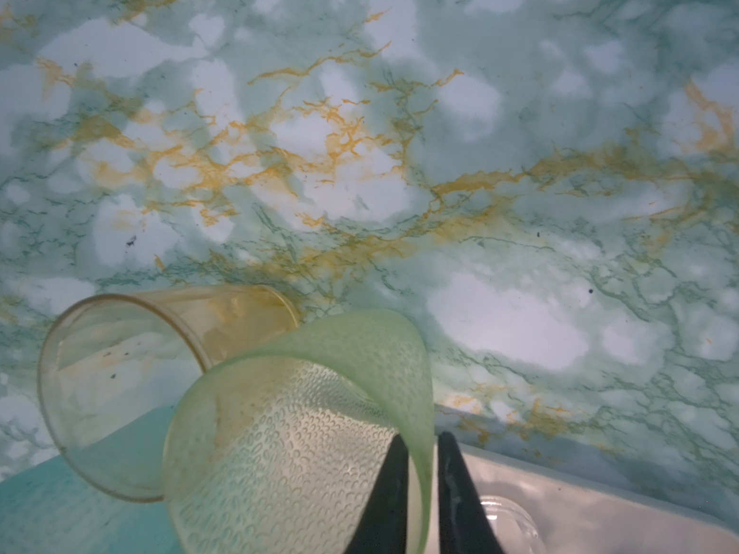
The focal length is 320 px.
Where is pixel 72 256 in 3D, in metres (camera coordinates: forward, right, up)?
(0.238, -0.185, 0.013)

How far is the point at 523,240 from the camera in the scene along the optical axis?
0.506 feet

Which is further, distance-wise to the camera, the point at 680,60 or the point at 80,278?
the point at 80,278

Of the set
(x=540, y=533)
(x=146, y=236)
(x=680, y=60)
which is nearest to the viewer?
(x=680, y=60)

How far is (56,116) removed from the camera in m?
0.226

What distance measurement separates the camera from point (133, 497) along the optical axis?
0.456ft

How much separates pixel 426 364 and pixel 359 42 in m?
0.163

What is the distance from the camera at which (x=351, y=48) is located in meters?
0.168

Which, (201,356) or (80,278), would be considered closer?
(201,356)

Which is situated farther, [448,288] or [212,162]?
[212,162]

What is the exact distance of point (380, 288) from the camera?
180 millimetres

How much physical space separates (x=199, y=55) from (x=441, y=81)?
0.137 m

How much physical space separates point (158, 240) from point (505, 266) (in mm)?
206

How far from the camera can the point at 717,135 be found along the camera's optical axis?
122 mm

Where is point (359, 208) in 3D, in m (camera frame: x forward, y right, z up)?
(0.178, -0.003, 0.035)

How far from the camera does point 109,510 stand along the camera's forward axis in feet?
0.541

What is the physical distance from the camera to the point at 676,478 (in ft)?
0.481

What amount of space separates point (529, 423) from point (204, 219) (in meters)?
0.216

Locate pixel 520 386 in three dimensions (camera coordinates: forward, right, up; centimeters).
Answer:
(16.4, 8.2, -5.6)

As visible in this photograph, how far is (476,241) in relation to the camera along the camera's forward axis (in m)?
0.162

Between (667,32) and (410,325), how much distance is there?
0.179 metres

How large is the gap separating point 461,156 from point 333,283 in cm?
9.6

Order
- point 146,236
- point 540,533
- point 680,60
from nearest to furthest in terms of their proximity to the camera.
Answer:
point 680,60, point 540,533, point 146,236
